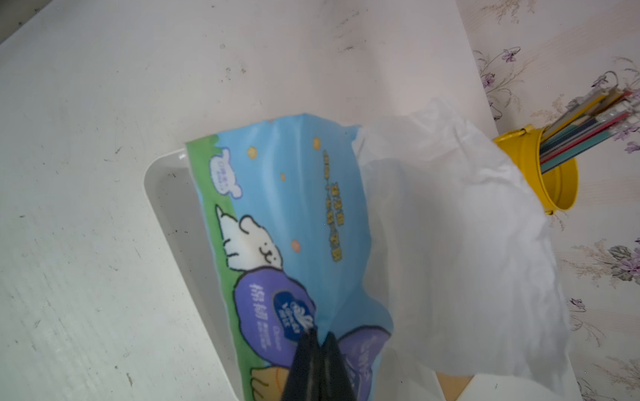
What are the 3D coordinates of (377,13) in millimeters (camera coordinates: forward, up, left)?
(350, 239, -79)

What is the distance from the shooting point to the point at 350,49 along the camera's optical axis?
32.2cm

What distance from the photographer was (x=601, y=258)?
1.522ft

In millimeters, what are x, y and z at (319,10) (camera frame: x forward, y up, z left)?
(305, 213, 1)

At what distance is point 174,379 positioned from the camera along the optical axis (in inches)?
8.14

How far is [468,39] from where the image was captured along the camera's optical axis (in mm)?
477

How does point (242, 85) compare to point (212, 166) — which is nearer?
point (212, 166)

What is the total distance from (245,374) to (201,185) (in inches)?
2.66

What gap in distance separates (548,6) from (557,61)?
0.251 ft

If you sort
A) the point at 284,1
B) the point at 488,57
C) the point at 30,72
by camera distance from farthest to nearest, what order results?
the point at 488,57, the point at 284,1, the point at 30,72

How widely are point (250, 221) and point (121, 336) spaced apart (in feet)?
0.622

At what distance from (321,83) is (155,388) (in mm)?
317

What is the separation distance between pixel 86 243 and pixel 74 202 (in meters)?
0.030

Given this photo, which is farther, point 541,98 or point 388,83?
point 541,98

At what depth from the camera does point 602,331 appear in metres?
0.504

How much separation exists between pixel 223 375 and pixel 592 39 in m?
0.617

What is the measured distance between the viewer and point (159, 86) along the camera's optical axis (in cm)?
21.8

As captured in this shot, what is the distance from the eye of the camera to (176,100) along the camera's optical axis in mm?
224

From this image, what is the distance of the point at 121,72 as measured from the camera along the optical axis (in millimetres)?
206

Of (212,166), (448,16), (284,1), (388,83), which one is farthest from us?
(448,16)

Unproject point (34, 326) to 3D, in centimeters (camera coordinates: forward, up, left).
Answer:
(17.1, -8.3, 20.2)

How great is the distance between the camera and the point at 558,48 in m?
0.402

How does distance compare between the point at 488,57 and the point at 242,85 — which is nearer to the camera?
the point at 242,85
